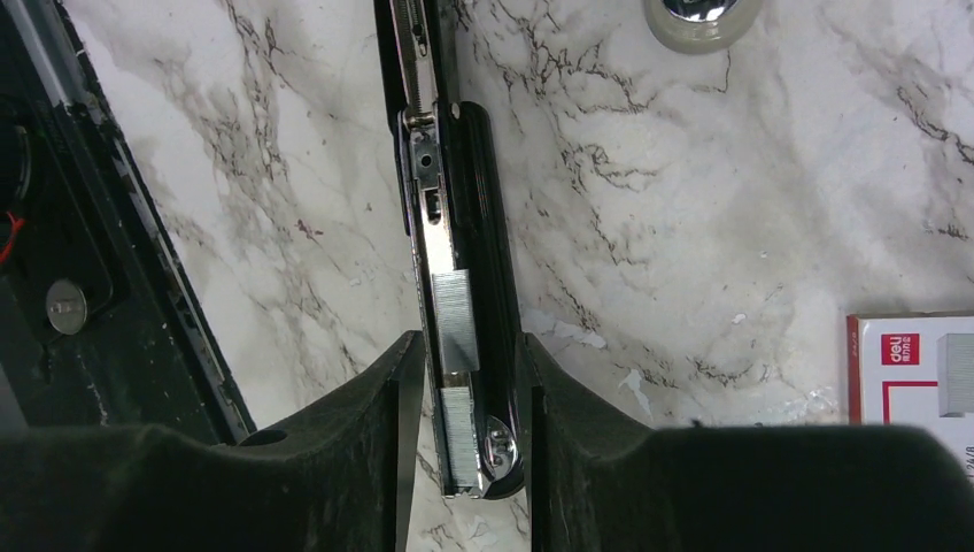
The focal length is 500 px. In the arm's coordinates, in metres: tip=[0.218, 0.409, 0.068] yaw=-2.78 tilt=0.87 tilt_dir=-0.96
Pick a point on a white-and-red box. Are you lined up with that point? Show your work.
White-and-red box: pixel (911, 350)
Going straight down, the gripper lands at: (506, 325)
Error right in the image: about 0.129 m
Error up in the image: about -0.005 m
Image right, in the arm's axes = (cos(yaw), sin(yaw)) = (cos(-2.78), sin(-2.78)) = (-0.935, -0.354)
Image up, in the arm's axes = (-sin(yaw), cos(yaw)) = (0.354, -0.935)
Move = error right * image right + error up * image up = 0.129 * (-0.935, -0.354) + (-0.005) * (0.354, -0.935) = (-0.122, -0.041) m
New position = tip + move = (0.218, 0.409) + (-0.122, -0.041) = (0.096, 0.368) m
Length of the move = sqrt((-0.122)^2 + (-0.041)^2) = 0.129 m
Lined up (within 0.02 m)? 0.129 >= 0.02, so no
